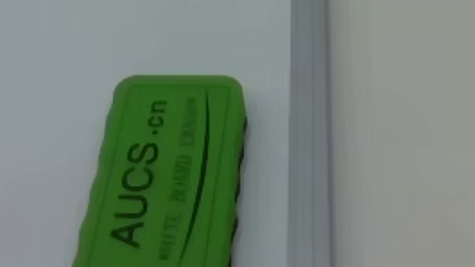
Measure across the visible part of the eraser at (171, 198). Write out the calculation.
Actual size ≈ 5.8 cm
Edge pixels: (92, 191), (235, 205)
Size in pixels = √((235 − 92)² + (205 − 191)²) = 144 px
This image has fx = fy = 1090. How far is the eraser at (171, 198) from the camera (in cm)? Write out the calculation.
Distance from the camera = focal length × actual size ÷ size in pixels = 1090 × 5.8 ÷ 144 = 43.9 cm
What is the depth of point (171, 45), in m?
0.524
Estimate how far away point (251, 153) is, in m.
0.477
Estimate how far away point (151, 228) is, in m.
0.427
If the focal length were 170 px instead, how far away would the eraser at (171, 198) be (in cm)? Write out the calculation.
Distance from the camera = focal length × actual size ÷ size in pixels = 170 × 5.8 ÷ 144 = 6.8 cm
